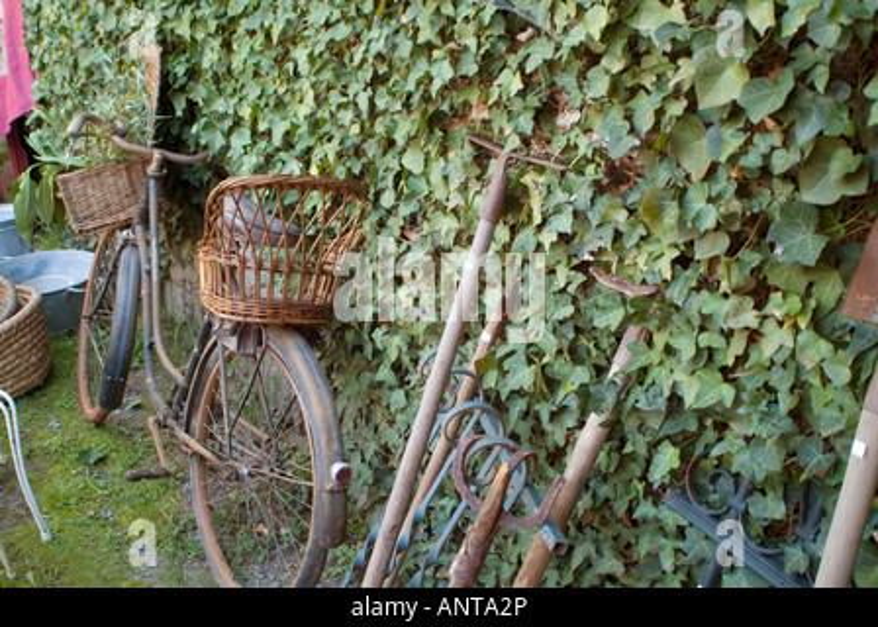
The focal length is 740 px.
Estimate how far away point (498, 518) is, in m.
1.56
